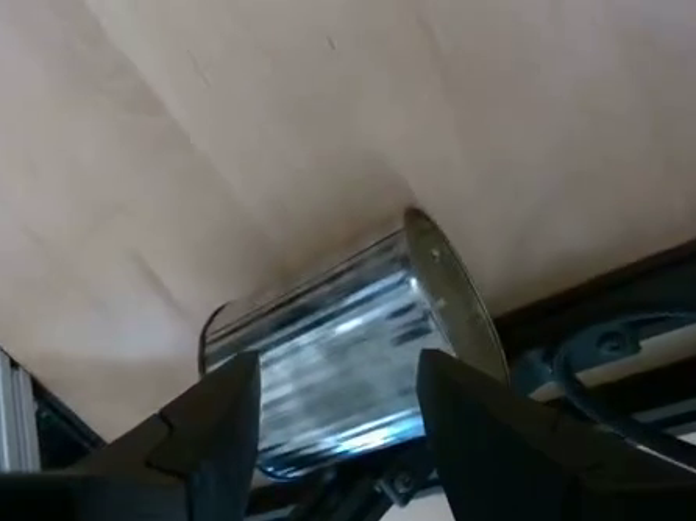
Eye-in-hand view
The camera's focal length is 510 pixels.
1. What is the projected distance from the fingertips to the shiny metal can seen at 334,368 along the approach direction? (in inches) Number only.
1.9
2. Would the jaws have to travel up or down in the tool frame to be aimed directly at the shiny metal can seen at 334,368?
down
